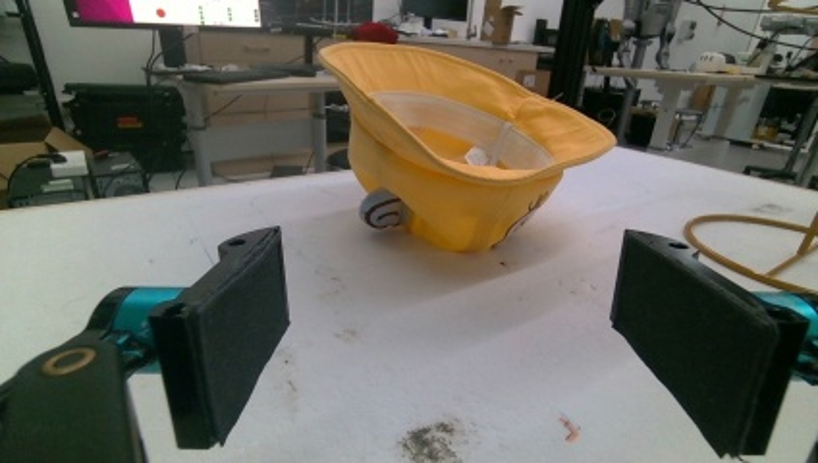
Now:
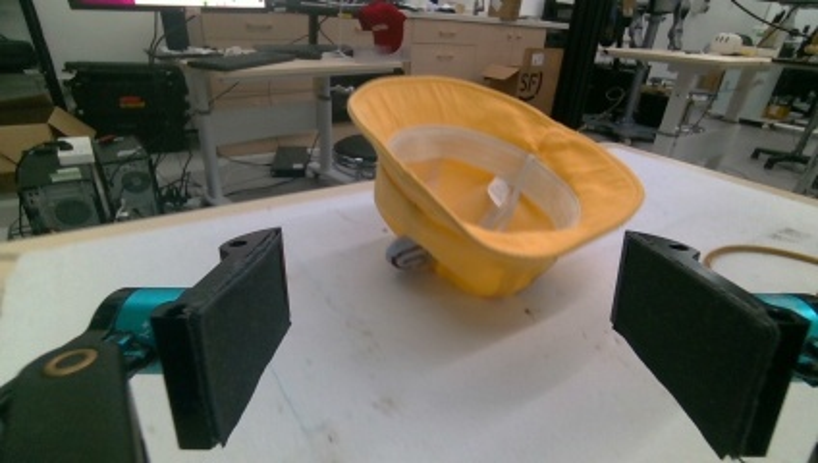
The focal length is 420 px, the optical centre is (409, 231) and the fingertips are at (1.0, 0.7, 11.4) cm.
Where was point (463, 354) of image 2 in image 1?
[434, 295]
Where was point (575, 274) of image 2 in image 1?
[555, 236]
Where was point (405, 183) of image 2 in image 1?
[370, 116]
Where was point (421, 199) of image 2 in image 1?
[388, 132]
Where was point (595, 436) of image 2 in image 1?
[565, 362]
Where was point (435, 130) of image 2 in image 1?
[411, 97]
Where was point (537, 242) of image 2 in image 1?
[508, 172]
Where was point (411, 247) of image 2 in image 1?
[385, 201]
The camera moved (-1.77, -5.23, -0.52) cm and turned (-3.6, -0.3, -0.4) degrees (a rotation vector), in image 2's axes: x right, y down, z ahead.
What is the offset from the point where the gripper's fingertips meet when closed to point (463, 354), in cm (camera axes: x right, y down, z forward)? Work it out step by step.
Same point in image 1: (434, 295)
Lens distortion: small
Corrected for the turn = (434, 295) rotated by (3.6, 0.3, 0.4) degrees = (436, 268)
Disparity in y = 268 − 354 = -86 px
Pixels from centre = 268 − 231 = 37 px
Depth = (focal length × move down − pixels from centre × move ahead) ÷ disparity = (420 × (-5.23) − 37 × (-0.52)) ÷ (-86) = (-2196.6 − (-19.24)) ÷ (-86) = -2177.36 ÷ (-86) = 25.3 cm
Right of the camera = (x − centre x) × depth ÷ focal length = (463 − 409) × 25.3 ÷ 420 = 3.3 cm
Down from the camera = (y − centre y) × depth ÷ focal length = (354 − 231) × 25.3 ÷ 420 = 7.4 cm
From the fingertips = (right, down, depth) − fingertips = (3.3, 7.4, 25.3) − (1.0, 0.7, 11.4) = (2.3, 6.7, 13.9) cm
Between the fingers? no
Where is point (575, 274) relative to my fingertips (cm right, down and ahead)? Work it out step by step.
Same point in image 1: (555, 236)
Lens distortion: small
Corrected for the turn = (555, 236) rotated by (3.6, 0.3, 0.4) degrees = (558, 211)
Disparity in y = 211 − 274 = -63 px
Pixels from centre = 211 − 231 = -20 px
Depth = (focal length × move down − pixels from centre × move ahead) ÷ disparity = (420 × (-5.23) − (-20) × (-0.52)) ÷ (-63) = (-2196.6 − 10.4) ÷ (-63) = -2207 ÷ (-63) = 35.0 cm
Right of the camera = (x − centre x) × depth ÷ focal length = (575 − 409) × 35.0 ÷ 420 = 13.8 cm
Down from the camera = (y − centre y) × depth ÷ focal length = (274 − 231) × 35.0 ÷ 420 = 3.6 cm
From the fingertips = (right, down, depth) − fingertips = (13.8, 3.6, 35.0) − (1.0, 0.7, 11.4) = (12.8, 2.9, 23.6) cm
Between the fingers? no
